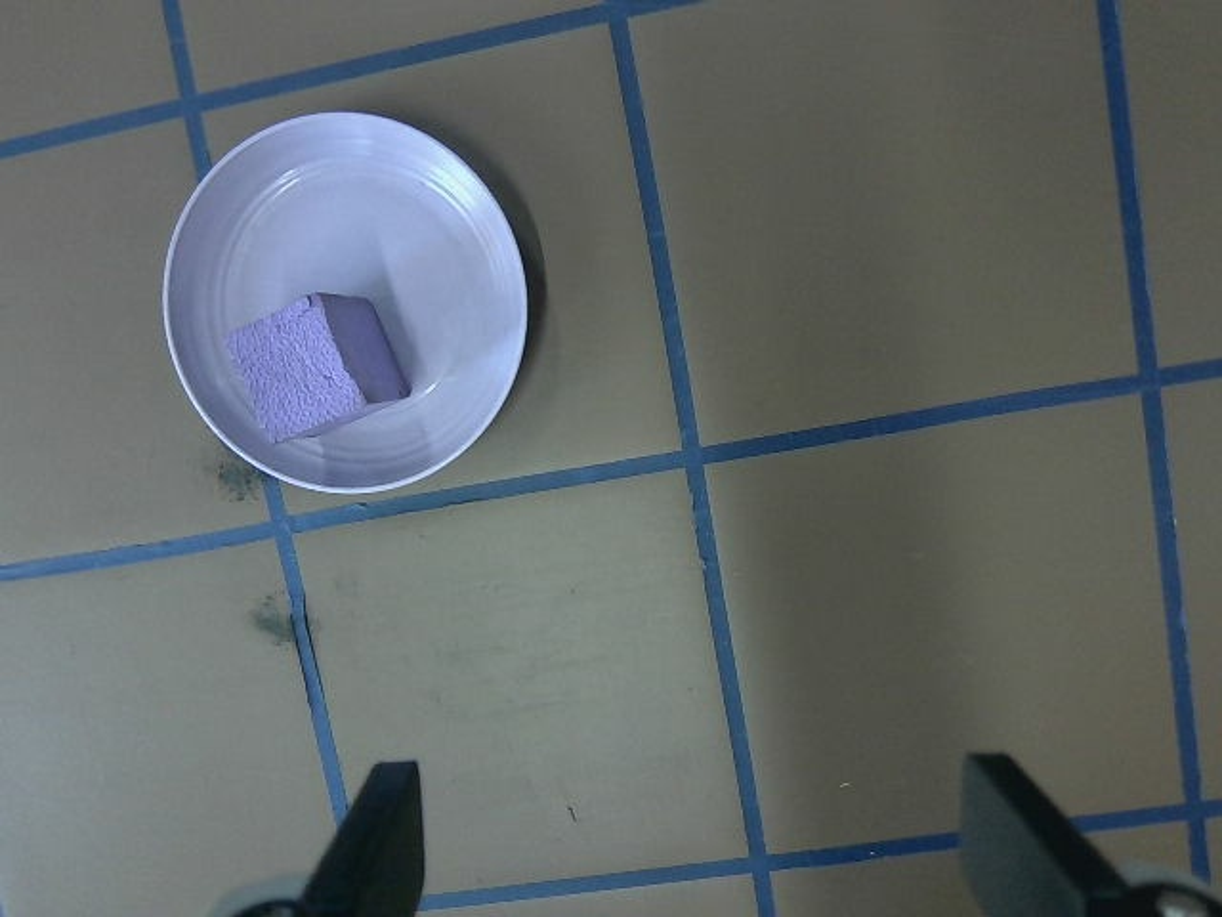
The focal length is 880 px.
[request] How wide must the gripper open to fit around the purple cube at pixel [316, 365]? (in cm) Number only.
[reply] 7.7
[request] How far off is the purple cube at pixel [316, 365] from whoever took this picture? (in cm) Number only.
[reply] 42.4
